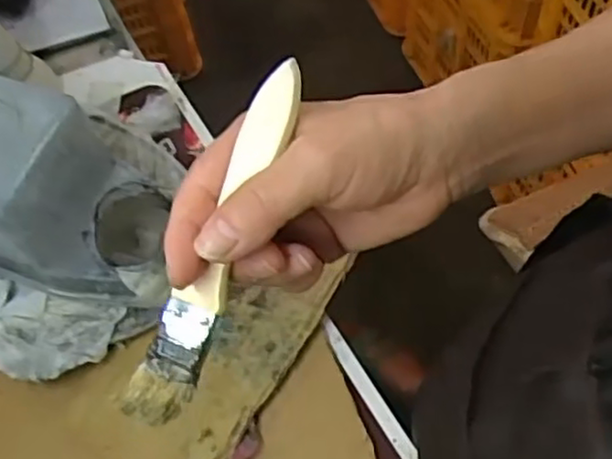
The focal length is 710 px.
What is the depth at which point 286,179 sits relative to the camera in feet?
0.846

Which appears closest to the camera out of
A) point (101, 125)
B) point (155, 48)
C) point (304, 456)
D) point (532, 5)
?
point (304, 456)

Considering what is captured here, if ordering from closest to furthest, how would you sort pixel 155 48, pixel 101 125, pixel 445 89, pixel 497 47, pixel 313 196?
1. pixel 313 196
2. pixel 445 89
3. pixel 101 125
4. pixel 497 47
5. pixel 155 48

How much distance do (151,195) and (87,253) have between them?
0.201 feet

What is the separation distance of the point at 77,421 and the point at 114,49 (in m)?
0.373

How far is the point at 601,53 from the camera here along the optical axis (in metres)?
0.317

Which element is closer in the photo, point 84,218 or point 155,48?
point 84,218

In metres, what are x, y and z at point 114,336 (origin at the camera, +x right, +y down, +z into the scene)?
(-0.137, 0.076, 0.513)

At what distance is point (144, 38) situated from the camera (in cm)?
156.6

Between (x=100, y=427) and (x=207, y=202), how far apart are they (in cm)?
28.0

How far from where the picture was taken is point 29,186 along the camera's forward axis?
1.490 ft

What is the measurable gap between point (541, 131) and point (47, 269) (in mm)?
342

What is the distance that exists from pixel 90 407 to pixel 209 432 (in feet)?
0.303

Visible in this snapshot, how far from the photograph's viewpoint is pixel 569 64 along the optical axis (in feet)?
1.034

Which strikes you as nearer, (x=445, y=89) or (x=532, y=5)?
(x=445, y=89)

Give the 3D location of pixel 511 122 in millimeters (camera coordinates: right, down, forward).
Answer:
(89, -46, 304)

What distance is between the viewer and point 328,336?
0.520 meters

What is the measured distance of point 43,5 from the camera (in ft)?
2.405

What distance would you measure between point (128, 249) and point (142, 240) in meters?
0.012

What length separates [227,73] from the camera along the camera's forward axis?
1669 millimetres

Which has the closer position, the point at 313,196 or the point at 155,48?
the point at 313,196

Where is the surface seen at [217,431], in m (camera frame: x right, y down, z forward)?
(-0.058, 0.133, 0.468)

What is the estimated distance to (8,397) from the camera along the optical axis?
1.670ft
